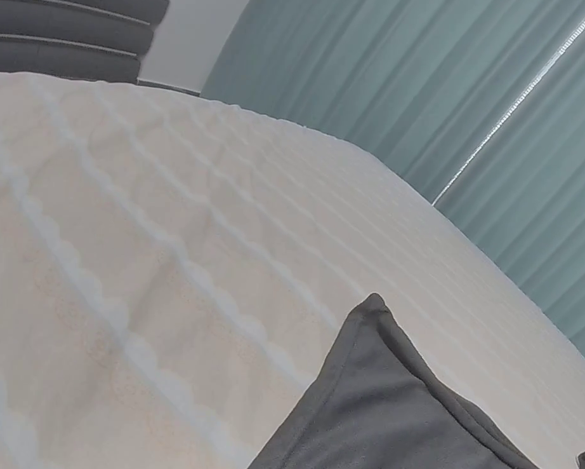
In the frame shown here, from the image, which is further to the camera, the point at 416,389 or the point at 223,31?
the point at 223,31

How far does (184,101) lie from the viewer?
21.56 inches

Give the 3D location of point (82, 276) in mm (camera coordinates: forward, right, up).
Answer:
(189, -129, -20)

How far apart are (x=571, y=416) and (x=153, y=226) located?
0.703 meters

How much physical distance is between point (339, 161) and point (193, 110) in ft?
1.361

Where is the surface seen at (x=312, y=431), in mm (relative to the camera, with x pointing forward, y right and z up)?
(173, 9, -116)

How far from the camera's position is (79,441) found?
11.5 centimetres

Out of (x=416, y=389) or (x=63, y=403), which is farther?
(x=416, y=389)

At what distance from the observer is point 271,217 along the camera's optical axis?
38.6cm

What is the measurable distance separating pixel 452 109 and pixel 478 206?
19.24 inches

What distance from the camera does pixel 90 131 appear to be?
0.330m

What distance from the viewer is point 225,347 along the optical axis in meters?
0.201

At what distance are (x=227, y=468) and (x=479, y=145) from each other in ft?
5.490

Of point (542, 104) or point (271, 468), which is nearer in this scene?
point (271, 468)

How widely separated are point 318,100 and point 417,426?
1.868 meters

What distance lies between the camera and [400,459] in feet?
0.582

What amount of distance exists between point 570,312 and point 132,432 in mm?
1827

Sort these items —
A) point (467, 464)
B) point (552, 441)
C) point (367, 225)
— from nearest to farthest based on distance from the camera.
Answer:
1. point (467, 464)
2. point (552, 441)
3. point (367, 225)

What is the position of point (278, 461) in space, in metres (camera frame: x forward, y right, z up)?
(0.148, -0.012, -0.118)

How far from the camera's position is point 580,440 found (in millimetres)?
340

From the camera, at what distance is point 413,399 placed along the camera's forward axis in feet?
0.766

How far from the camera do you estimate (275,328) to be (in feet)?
0.779

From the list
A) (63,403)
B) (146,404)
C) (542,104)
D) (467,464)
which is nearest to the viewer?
(63,403)
